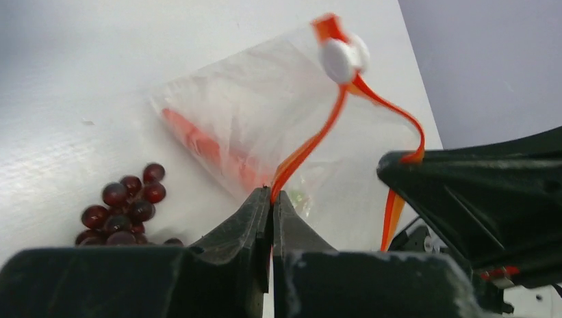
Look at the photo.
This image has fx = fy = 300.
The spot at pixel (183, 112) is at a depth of 12.7 in.
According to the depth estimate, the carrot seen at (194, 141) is 12.5 in from the camera.
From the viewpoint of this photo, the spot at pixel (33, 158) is 9.7 in away.
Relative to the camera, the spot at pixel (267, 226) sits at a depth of 4.1 in.
